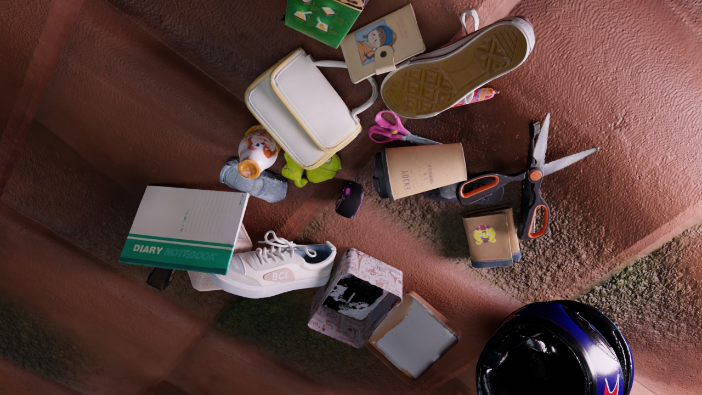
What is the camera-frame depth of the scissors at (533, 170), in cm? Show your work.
Edge pixels: (456, 194), (598, 148)
Real size across the view ≈ 24.1 cm
Size in the image = sqrt((598 - 456)^2 + (194 - 148)^2) = 149 px
Focal length ≈ 500 px
Distance from the camera = focal length * real size / size in the image = 500 * 24.1 / 149 = 80.9 cm
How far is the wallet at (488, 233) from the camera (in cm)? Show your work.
Edge pixels: (487, 208), (498, 267)
Real size across the view ≈ 10.8 cm
Size in the image = sqrt((498 - 487)^2 + (267 - 208)^2) = 60 px
Distance from the camera = focal length * real size / size in the image = 500 * 10.8 / 60 = 90.0 cm
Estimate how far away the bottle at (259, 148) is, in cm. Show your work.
Edge pixels: (238, 172), (276, 141)
Real size across the view ≈ 7.7 cm
Size in the image = sqrt((276 - 238)^2 + (172 - 141)^2) = 49 px
Distance from the camera = focal length * real size / size in the image = 500 * 7.7 / 49 = 78.6 cm
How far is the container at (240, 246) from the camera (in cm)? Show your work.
Edge pixels: (193, 288), (250, 239)
Real size across the view ≈ 14.0 cm
Size in the image = sqrt((250 - 193)^2 + (288 - 239)^2) = 75 px
Distance from the camera = focal length * real size / size in the image = 500 * 14.0 / 75 = 93.3 cm
